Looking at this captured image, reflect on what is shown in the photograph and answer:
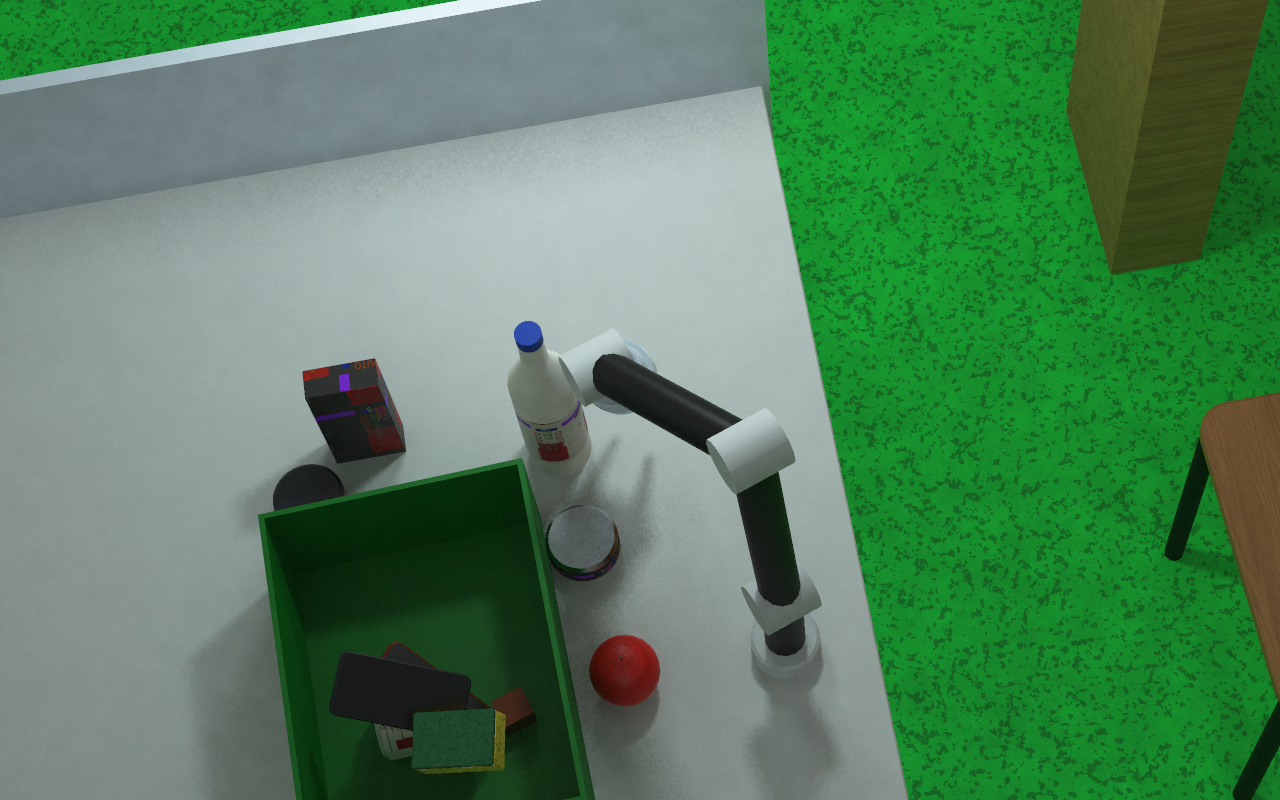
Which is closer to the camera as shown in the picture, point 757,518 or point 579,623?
point 757,518

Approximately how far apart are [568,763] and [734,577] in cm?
28.9

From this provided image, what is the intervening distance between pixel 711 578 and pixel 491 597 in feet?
0.840

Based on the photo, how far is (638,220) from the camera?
293.2cm

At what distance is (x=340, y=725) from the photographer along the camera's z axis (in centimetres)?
267.7

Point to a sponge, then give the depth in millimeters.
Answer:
(458,741), 2489 millimeters

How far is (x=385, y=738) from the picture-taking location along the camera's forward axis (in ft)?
8.501

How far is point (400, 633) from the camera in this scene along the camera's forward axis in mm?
2719

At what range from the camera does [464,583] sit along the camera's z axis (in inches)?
107.82

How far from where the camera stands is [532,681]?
8.791 ft

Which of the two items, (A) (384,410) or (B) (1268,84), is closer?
(A) (384,410)

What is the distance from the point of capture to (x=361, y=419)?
2.727 meters

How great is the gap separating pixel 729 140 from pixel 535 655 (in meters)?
0.718

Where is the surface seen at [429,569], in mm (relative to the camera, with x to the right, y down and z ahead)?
(-246, 198, 2750)

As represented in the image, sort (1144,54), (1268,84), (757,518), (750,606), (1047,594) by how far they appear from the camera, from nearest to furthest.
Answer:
(757,518), (750,606), (1144,54), (1047,594), (1268,84)

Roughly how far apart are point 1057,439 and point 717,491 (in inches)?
40.59

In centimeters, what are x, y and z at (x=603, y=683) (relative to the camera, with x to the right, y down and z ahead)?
(-4.0, 31.4, 261.0)

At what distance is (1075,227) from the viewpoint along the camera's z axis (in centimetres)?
379.0

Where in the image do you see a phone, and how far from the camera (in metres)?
(393,690), 2.541 metres
